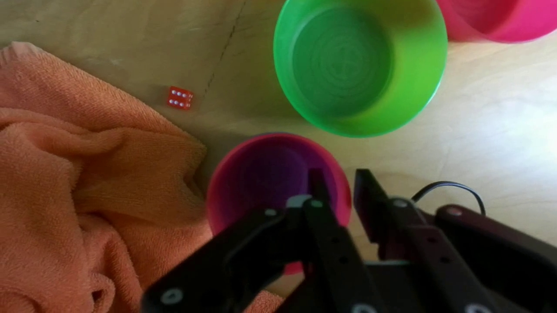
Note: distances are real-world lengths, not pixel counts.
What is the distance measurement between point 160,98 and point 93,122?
0.170 feet

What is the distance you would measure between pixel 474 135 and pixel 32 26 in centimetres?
36.6

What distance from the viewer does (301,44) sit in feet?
0.834

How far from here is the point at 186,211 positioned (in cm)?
22.7

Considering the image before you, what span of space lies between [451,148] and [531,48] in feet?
0.350

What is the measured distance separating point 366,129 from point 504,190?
155mm

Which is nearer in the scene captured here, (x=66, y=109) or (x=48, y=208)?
(x=48, y=208)

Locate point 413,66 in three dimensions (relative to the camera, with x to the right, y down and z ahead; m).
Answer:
(0.102, -0.071, 0.246)

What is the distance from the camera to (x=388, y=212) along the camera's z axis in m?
0.122

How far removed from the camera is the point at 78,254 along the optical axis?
18.6cm

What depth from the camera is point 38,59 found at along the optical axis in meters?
0.230

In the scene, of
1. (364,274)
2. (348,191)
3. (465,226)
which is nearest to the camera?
(364,274)

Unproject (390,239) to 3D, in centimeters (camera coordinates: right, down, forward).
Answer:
(4.1, 3.0, 11.8)

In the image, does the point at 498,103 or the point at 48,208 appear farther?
the point at 498,103

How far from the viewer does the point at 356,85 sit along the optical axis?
0.860 feet

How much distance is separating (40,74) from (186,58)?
0.102m

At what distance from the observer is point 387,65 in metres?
0.262

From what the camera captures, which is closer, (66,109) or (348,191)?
(348,191)

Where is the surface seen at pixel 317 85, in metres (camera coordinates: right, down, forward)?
(0.030, -0.059, 0.260)

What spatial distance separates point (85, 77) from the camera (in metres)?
0.236

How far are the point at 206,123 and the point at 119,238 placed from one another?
0.355 feet

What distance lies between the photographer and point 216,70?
0.837ft

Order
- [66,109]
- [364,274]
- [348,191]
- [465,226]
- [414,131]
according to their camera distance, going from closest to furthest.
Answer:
1. [364,274]
2. [465,226]
3. [348,191]
4. [66,109]
5. [414,131]
